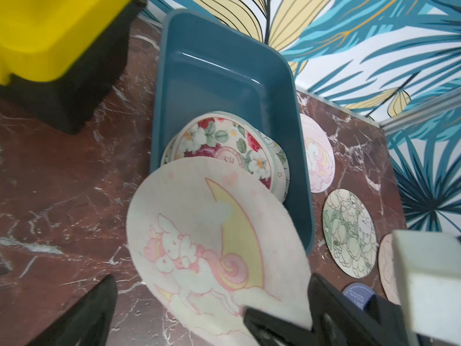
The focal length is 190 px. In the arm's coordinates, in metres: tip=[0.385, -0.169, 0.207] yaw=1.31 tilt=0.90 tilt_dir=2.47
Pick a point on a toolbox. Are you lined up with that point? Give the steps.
Toolbox: pixel (25, 39)
Spot straight below the gripper: (167, 264)
Offset right in the picture ~ -0.110 m
Offset up in the picture ~ 0.127 m
Picture right, in the arm's axes = (cos(yaw), sin(yaw)) = (cos(1.31), sin(1.31)) = (0.258, 0.966)
Picture up, in the arm's axes = (-sin(yaw), cos(yaw)) = (-0.966, 0.258)
Move = offset right * picture right + offset up * picture up = -0.110 * (0.258, 0.966) + 0.127 * (-0.966, 0.258) = (-0.151, -0.073) m
Goal = tip + move = (0.385, -0.169) + (-0.151, -0.073) = (0.234, -0.242) m
Distance to move = sqrt((-0.151)**2 + (-0.073)**2) = 0.168 m
Lined up (within 0.02 m)? 0.168 >= 0.02, so no
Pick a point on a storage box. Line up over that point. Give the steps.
Storage box: pixel (220, 68)
Spot straight below the gripper: (167, 264)
Offset right in the picture ~ 0.104 m
Offset up in the picture ~ 0.322 m
Picture right, in the arm's axes = (cos(yaw), sin(yaw)) = (cos(1.31), sin(1.31)) = (0.258, 0.966)
Picture up, in the arm's axes = (-sin(yaw), cos(yaw)) = (-0.966, 0.258)
Move = offset right * picture right + offset up * picture up = 0.104 * (0.258, 0.966) + 0.322 * (-0.966, 0.258) = (-0.284, 0.184) m
Goal = tip + move = (0.385, -0.169) + (-0.284, 0.184) = (0.101, 0.015) m
Distance to move = sqrt((-0.284)**2 + 0.184**2) = 0.338 m
Lined up already (within 0.02 m)? 0.338 >= 0.02, so no
